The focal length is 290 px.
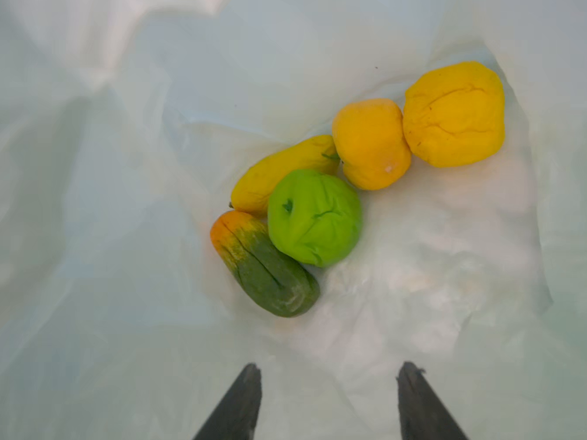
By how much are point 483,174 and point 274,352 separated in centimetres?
21.4

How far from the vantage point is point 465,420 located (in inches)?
6.50

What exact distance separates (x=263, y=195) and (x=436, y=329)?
0.572ft

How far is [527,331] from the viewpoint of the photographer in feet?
0.539

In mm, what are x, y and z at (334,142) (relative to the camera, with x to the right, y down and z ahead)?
(35, -60, 238)

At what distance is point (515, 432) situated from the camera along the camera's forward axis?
0.151 m

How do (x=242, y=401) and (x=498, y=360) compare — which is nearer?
(x=242, y=401)

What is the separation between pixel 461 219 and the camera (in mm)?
209

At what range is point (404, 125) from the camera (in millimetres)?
208

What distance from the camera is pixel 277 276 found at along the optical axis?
239 millimetres

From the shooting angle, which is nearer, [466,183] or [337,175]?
[466,183]

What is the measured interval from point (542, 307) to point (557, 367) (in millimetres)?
31

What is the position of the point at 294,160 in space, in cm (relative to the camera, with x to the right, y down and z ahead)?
(0.3, -5.0, 26.0)

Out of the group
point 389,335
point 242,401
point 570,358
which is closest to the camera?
point 242,401

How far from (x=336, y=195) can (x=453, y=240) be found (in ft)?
0.303

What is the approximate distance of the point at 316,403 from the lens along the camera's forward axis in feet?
0.703

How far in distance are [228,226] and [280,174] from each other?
6.6 centimetres

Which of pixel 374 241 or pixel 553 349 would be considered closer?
pixel 553 349

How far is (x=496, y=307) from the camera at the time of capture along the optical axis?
0.581ft

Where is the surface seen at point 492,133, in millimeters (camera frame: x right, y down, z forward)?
(134, -55, 181)

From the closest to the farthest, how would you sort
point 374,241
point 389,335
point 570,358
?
point 570,358, point 389,335, point 374,241

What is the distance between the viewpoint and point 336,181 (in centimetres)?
23.0
